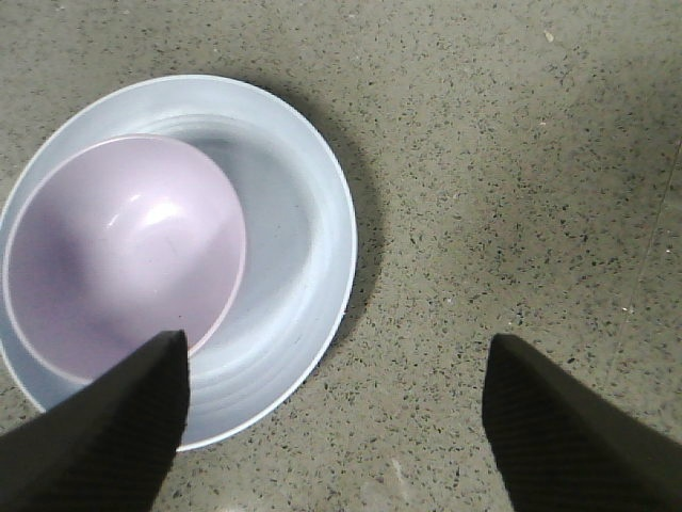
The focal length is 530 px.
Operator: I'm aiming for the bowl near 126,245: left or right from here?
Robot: left
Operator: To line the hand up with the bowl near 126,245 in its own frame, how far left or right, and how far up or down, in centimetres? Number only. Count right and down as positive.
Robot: (-13.3, 5.3)
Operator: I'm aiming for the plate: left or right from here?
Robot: left
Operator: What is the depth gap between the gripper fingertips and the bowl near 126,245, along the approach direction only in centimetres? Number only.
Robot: 20.5
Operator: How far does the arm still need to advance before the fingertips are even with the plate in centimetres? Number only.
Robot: 16.5
